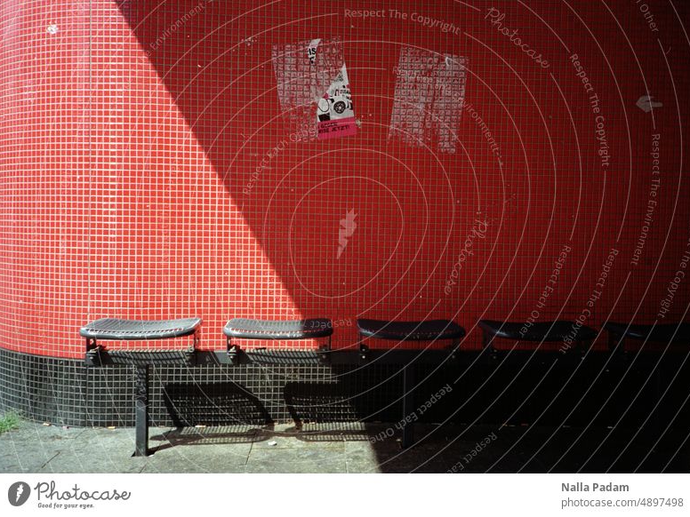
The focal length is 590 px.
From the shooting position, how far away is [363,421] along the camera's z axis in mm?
4590

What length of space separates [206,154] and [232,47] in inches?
32.8

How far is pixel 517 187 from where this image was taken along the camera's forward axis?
4.60 meters

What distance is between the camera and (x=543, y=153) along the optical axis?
4.60 metres

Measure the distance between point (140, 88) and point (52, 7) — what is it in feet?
2.90

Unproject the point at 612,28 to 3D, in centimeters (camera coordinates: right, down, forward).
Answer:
(208, -179, 457)

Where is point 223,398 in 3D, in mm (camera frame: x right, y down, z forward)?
(-936, 1080, 4533)

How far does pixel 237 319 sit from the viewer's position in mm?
4349

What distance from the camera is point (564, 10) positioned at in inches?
179

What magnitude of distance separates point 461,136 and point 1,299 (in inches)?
152

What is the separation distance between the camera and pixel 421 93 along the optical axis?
4.55 metres

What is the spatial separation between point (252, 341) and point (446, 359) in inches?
59.5

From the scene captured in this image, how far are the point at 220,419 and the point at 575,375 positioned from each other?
2.81 m

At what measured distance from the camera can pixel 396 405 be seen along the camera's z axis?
4.59 metres

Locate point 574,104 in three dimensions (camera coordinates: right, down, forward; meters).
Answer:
(1.80, -1.21, 4.59)

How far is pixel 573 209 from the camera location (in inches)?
182

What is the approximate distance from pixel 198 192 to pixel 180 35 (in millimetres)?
1187

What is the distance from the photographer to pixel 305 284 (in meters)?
4.55
